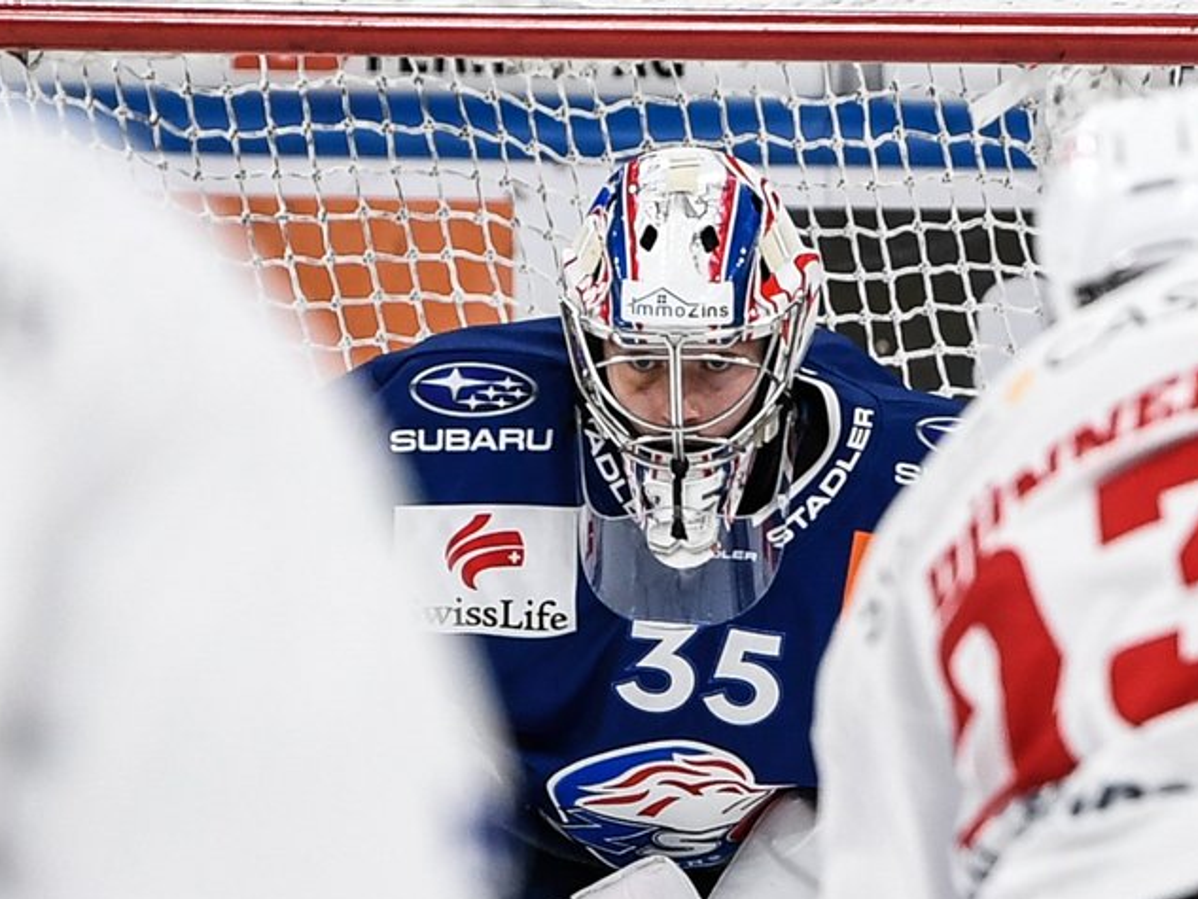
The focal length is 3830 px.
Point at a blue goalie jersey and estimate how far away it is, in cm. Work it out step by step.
Position in the image: (599, 667)
Edge pixels: (451, 337), (775, 792)
Size in the image = sqrt((775 - 451)^2 + (792 - 337)^2) = 559 px
Real size ≈ 50.5 cm
Depth = focal length * real size / size in the image = 3830 * 50.5 / 559 = 346.0 cm
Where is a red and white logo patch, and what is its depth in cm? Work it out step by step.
Position in the image: (491, 566)
Edge pixels: (394, 547), (574, 585)
Size in the image = sqrt((574 - 394)^2 + (585 - 547)^2) = 184 px
Real size ≈ 16.6 cm
Depth = focal length * real size / size in the image = 3830 * 16.6 / 184 = 345.5 cm
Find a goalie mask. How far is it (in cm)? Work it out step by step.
Position in the image: (687, 377)
Edge pixels: (680, 619), (695, 146)
Size in the image = sqrt((695 - 680)^2 + (619 - 146)^2) = 473 px
Real size ≈ 42.1 cm
Depth = focal length * real size / size in the image = 3830 * 42.1 / 473 = 340.9 cm
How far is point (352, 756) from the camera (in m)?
1.71
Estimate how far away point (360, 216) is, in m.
3.89
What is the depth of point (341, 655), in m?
1.71
